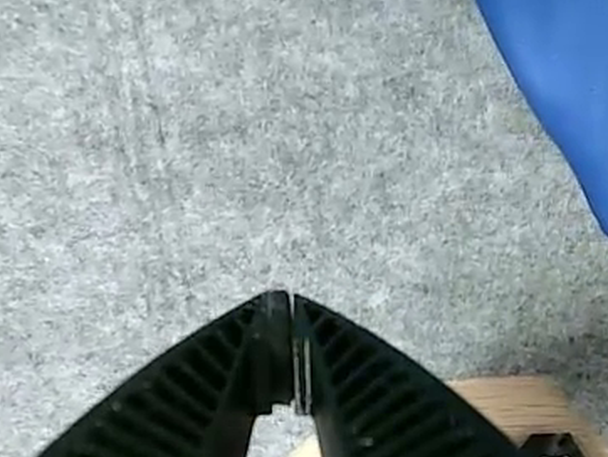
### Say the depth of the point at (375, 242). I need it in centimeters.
Maybe 23.0 centimeters.

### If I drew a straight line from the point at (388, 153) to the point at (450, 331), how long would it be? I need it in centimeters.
Approximately 6.4 centimeters.

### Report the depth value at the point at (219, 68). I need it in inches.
The depth is 8.2 inches.

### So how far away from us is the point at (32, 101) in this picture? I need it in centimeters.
21.3 centimeters or so.

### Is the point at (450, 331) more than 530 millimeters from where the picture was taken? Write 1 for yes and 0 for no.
0

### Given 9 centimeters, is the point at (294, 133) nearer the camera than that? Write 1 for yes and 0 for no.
0

